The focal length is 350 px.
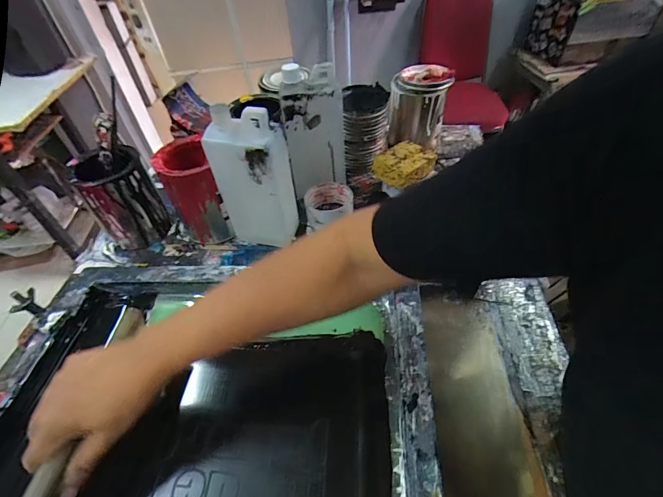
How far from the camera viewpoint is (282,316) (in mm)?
324

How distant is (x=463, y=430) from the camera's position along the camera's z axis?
597 mm

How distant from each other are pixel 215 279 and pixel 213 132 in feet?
0.663

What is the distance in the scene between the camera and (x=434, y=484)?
0.311m

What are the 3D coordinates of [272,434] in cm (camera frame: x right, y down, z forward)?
(-6.5, 20.4, 38.1)

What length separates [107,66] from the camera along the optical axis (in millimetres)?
1716

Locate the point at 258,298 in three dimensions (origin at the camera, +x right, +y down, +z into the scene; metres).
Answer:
(-0.067, 0.046, 0.316)

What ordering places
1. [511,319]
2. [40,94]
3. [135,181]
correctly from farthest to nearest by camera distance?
[40,94] → [135,181] → [511,319]

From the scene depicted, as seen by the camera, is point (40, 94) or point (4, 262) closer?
point (40, 94)

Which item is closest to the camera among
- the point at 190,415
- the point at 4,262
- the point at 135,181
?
the point at 190,415

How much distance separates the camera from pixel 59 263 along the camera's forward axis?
1.835m

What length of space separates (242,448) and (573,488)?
1.122ft

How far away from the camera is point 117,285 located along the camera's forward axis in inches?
20.38

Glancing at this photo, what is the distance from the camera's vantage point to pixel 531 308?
0.485m

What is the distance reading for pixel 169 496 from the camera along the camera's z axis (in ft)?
1.152

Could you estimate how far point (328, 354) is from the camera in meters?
0.437

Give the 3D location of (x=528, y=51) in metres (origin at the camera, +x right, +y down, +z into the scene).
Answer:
(1.041, -1.046, 1.836)

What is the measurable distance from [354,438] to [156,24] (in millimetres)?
2635

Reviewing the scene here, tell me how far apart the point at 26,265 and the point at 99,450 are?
6.645ft

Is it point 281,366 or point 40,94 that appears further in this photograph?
point 40,94

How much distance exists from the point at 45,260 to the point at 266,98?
1.815 metres

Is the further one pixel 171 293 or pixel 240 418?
pixel 171 293

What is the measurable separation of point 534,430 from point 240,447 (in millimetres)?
328
